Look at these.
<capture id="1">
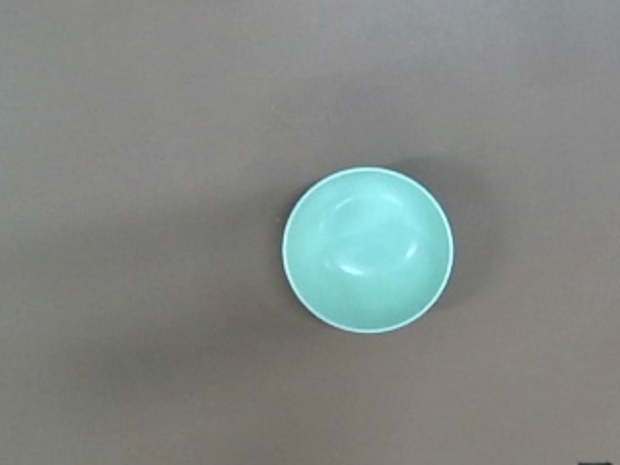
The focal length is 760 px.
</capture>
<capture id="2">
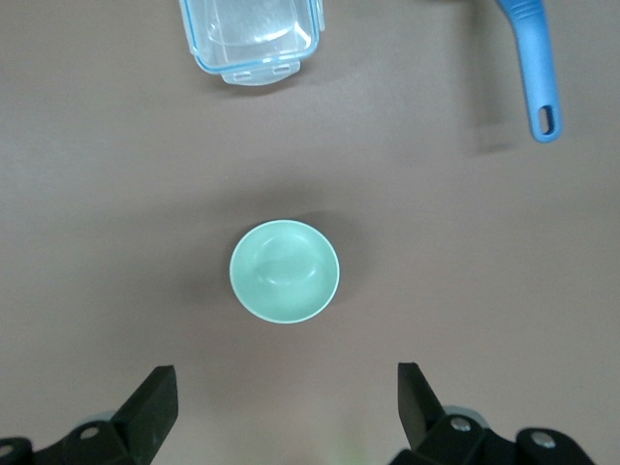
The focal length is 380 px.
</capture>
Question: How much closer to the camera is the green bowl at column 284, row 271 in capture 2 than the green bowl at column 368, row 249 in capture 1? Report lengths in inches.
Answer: 5.2 inches.

